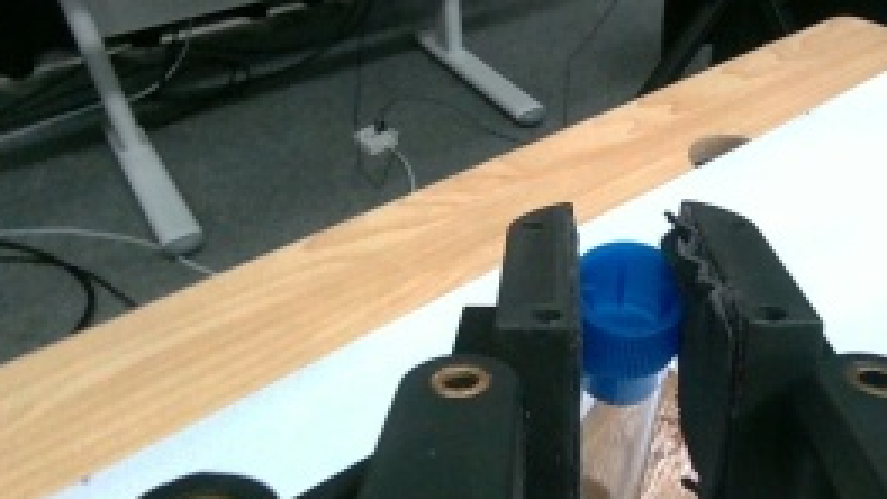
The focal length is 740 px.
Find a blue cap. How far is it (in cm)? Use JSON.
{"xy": [628, 284], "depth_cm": 9.3}
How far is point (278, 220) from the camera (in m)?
1.333
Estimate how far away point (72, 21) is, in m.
1.276
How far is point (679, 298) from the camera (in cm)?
9.1
